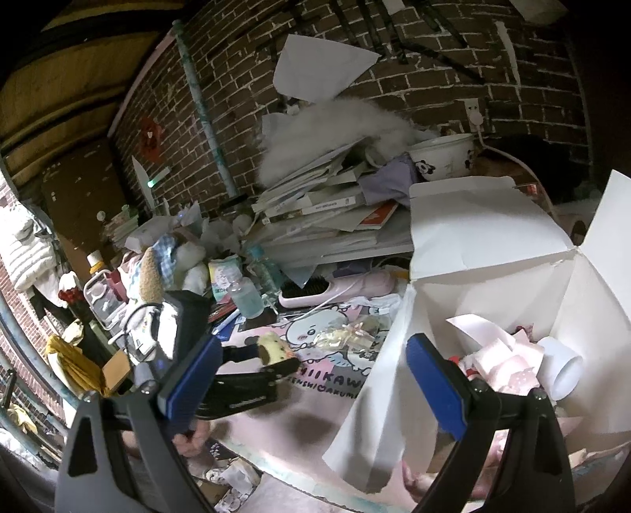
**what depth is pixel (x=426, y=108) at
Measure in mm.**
I'd say 459mm.

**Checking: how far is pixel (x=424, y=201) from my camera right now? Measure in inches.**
Depth: 9.9in.

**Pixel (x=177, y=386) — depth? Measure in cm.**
It's about 6.9cm away.

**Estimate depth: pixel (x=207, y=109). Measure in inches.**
26.2in, roughly.

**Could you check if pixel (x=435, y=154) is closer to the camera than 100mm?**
no

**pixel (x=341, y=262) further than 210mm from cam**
yes

